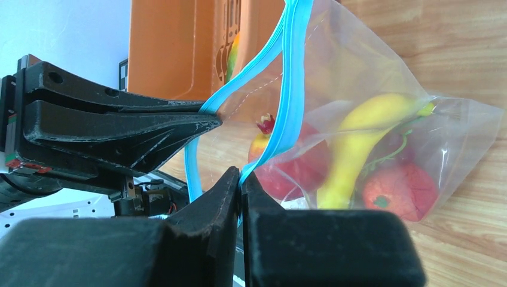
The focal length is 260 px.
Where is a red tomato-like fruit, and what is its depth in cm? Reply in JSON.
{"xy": [400, 192], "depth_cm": 25.3}
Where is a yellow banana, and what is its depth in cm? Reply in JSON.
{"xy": [398, 104], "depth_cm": 25.4}
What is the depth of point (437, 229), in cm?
26.2
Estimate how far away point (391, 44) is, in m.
0.290
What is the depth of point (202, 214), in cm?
8.3
